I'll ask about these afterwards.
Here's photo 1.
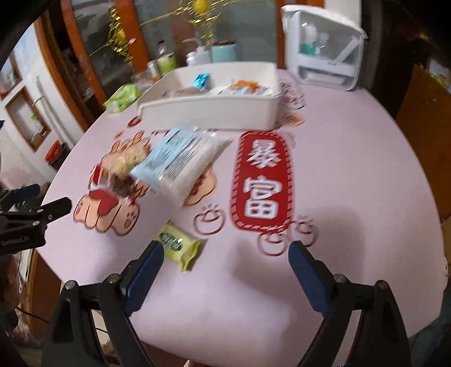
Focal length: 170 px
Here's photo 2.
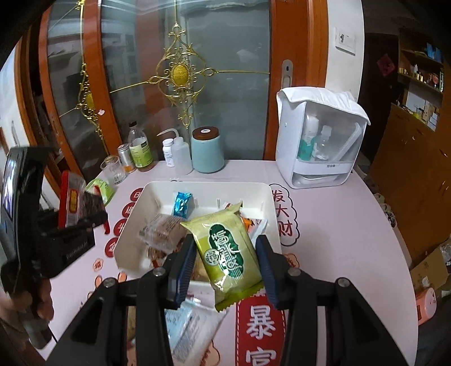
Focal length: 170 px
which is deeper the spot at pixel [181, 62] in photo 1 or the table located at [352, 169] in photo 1 The spot at pixel [181, 62] in photo 1.
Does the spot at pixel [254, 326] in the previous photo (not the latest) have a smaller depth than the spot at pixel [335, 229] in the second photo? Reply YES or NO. YES.
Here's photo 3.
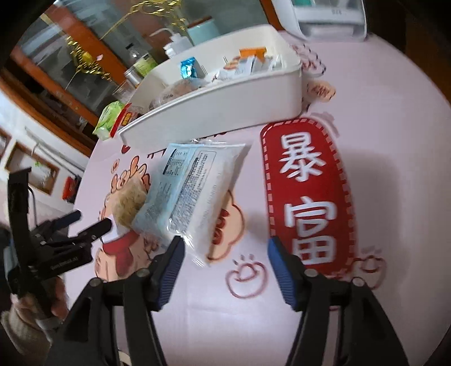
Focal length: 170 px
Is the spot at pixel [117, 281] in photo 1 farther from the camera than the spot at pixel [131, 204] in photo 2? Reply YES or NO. NO.
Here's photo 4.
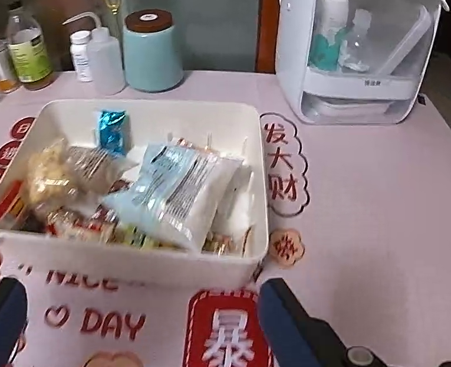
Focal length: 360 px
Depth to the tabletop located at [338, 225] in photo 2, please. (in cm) 39.2 cm.
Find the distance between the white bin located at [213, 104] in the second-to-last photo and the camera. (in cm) 18.8 cm.
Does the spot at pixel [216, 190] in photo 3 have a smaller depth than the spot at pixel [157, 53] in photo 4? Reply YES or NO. YES.
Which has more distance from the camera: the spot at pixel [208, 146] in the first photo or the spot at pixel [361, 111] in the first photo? The spot at pixel [361, 111] in the first photo.
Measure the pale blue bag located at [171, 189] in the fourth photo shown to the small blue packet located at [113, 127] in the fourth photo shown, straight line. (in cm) 16.8 cm.
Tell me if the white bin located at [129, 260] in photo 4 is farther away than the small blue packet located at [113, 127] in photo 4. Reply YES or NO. NO.
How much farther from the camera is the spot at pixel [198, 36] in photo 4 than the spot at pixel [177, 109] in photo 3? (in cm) 50.0 cm.
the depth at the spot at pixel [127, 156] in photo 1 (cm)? 29.0 cm.
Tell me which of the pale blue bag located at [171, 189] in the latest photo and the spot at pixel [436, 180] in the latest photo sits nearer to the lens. The pale blue bag located at [171, 189] in the latest photo.
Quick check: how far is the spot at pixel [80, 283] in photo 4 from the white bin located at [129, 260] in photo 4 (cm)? 9.1 cm.
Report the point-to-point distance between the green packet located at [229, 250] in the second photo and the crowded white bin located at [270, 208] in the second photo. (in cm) 27.2 cm.
